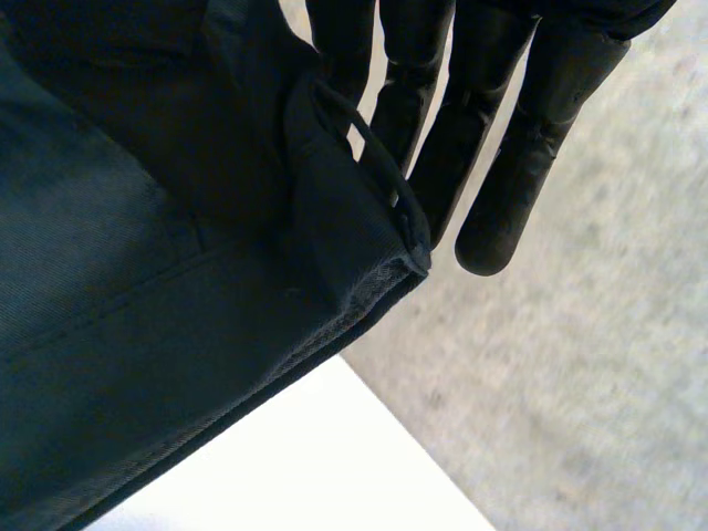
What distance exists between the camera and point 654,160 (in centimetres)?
54.4

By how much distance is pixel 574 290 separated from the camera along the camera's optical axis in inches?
22.93

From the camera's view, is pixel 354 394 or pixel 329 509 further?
pixel 354 394

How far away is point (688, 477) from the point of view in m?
0.520

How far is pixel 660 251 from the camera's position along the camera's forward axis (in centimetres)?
53.8

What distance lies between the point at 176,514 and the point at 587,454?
19.88 inches

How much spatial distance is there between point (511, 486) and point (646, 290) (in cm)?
32.5

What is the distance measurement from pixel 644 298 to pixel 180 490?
573 millimetres

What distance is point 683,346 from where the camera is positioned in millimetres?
525

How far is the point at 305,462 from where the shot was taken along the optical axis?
1.684ft

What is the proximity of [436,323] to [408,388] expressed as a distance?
0.375 ft

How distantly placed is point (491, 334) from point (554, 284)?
0.112 metres

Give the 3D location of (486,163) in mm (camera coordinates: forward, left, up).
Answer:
(644, -201, 146)

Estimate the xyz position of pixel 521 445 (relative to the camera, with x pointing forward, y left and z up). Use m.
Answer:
(0.609, -0.241, -0.258)

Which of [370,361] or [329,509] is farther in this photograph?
[370,361]

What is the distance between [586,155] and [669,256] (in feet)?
0.536

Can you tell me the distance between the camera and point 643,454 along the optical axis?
54.2 centimetres

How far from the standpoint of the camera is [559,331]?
59.1 cm

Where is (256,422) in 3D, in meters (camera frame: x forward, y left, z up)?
(0.518, 0.112, -0.191)

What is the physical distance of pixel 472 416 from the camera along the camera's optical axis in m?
0.641
